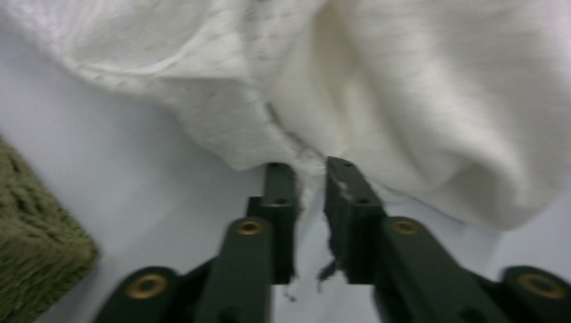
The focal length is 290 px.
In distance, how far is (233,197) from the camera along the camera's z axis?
0.470 feet

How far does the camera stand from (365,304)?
0.125 metres

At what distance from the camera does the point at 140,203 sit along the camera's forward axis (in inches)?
5.56

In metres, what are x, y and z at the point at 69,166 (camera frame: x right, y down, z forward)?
(-0.109, 0.002, 0.146)

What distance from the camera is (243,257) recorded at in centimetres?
6.0

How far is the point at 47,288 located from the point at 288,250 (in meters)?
0.099

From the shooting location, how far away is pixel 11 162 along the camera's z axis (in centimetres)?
12.8

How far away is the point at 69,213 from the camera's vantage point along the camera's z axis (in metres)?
0.135

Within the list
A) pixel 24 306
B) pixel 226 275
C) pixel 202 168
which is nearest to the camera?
pixel 226 275

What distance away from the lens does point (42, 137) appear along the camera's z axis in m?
0.150

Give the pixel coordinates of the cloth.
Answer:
(406, 101)

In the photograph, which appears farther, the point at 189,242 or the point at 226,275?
the point at 189,242

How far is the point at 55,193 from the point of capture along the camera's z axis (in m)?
0.140

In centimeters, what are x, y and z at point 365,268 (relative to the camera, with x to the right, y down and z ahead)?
(2.1, 2.8, 7.6)

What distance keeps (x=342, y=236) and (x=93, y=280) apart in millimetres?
114

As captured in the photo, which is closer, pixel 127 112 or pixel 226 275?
pixel 226 275

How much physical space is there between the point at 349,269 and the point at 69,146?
0.153m

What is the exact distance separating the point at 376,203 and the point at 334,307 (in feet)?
0.231
